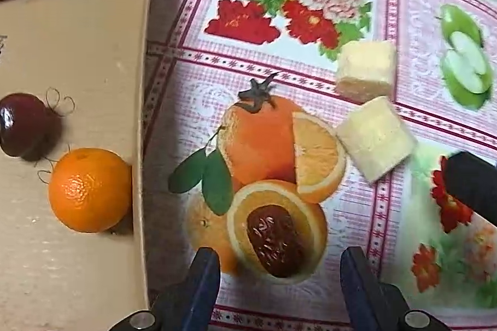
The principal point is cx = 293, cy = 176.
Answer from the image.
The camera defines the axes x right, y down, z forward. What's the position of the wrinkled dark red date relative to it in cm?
(-0.1, 2.9, 13.4)
